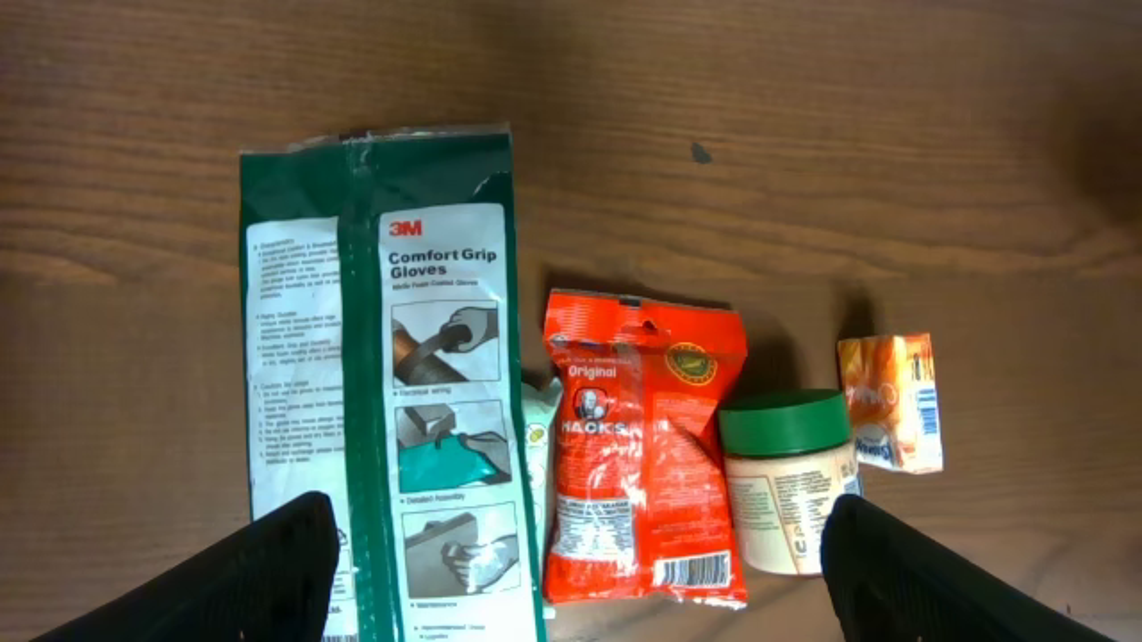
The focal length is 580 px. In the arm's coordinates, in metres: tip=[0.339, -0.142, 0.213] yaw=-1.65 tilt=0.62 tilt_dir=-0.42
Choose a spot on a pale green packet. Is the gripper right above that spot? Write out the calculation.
Pale green packet: at (541, 402)
Going straight down, the gripper lands at: (482, 440)
Error right in the picture: about 0.031 m
Error up in the picture: about 0.017 m
Picture right, in the arm's axes = (cos(yaw), sin(yaw)) = (cos(-1.65), sin(-1.65)) = (-0.079, -0.997)
Picture up, in the arm's axes = (-sin(yaw), cos(yaw)) = (0.997, -0.079)
Move = error right * picture right + error up * picture up = 0.031 * (-0.079, -0.997) + 0.017 * (0.997, -0.079) = (0.015, -0.032) m
Goal = tip + move = (0.339, -0.142) + (0.015, -0.032) = (0.354, -0.174) m
Distance to move = sqrt(0.015^2 + (-0.032)^2) = 0.035 m
Lined up (within 0.02 m)? 0.035 >= 0.02, so no
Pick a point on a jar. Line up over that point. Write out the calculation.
Jar: at (787, 444)
Going straight down, the gripper lands at: (482, 440)
Error right in the picture: about 0.145 m
Error up in the picture: about -0.002 m
Picture right, in the arm's axes = (cos(yaw), sin(yaw)) = (cos(-1.65), sin(-1.65)) = (-0.079, -0.997)
Picture up, in the arm's axes = (-sin(yaw), cos(yaw)) = (0.997, -0.079)
Move = error right * picture right + error up * picture up = 0.145 * (-0.079, -0.997) + (-0.002) * (0.997, -0.079) = (-0.013, -0.144) m
Goal = tip + move = (0.339, -0.142) + (-0.013, -0.144) = (0.326, -0.286) m
Distance to move = sqrt((-0.013)^2 + (-0.144)^2) = 0.145 m
Lined up already (within 0.02 m)? 0.145 >= 0.02, so no
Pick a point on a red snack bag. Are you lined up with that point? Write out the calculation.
Red snack bag: at (648, 355)
Going straight down, the gripper lands at: (482, 440)
Error right in the picture: about 0.086 m
Error up in the picture: about 0.042 m
Picture right, in the arm's axes = (cos(yaw), sin(yaw)) = (cos(-1.65), sin(-1.65)) = (-0.079, -0.997)
Picture up, in the arm's axes = (-sin(yaw), cos(yaw)) = (0.997, -0.079)
Move = error right * picture right + error up * picture up = 0.086 * (-0.079, -0.997) + 0.042 * (0.997, -0.079) = (0.035, -0.089) m
Goal = tip + move = (0.339, -0.142) + (0.035, -0.089) = (0.374, -0.231) m
Distance to move = sqrt(0.035^2 + (-0.089)^2) = 0.096 m
Lined up (within 0.02 m)? 0.096 >= 0.02, so no
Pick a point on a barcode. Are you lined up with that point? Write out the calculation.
Barcode: at (703, 569)
Going straight down, the gripper lands at: (482, 440)
Error right in the picture: about 0.116 m
Error up in the picture: about -0.068 m
Picture right, in the arm's axes = (cos(yaw), sin(yaw)) = (cos(-1.65), sin(-1.65)) = (-0.079, -0.997)
Picture up, in the arm's axes = (-sin(yaw), cos(yaw)) = (0.997, -0.079)
Move = error right * picture right + error up * picture up = 0.116 * (-0.079, -0.997) + (-0.068) * (0.997, -0.079) = (-0.077, -0.110) m
Goal = tip + move = (0.339, -0.142) + (-0.077, -0.110) = (0.262, -0.252) m
Distance to move = sqrt((-0.077)^2 + (-0.110)^2) = 0.134 m
Lined up (within 0.02 m)? 0.134 >= 0.02, so no
